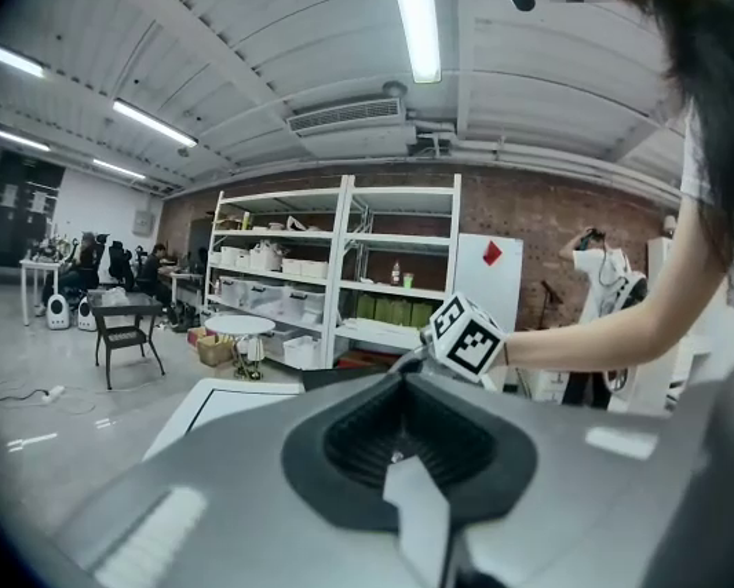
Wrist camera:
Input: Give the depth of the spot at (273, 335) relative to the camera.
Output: About 206.2 centimeters
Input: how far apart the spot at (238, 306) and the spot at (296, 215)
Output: About 143.1 centimeters
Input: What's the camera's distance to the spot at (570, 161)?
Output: About 128.6 centimeters
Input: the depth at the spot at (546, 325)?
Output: About 174.9 centimeters
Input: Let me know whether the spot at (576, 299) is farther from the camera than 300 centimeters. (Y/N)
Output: N
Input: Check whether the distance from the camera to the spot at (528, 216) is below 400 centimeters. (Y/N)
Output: Y
